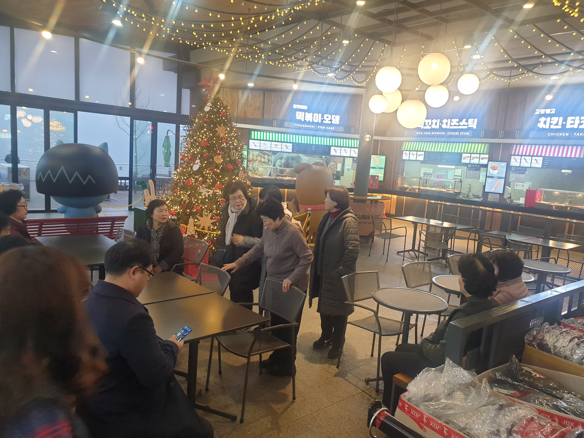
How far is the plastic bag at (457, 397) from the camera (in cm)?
179.6
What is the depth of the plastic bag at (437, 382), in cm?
212.0
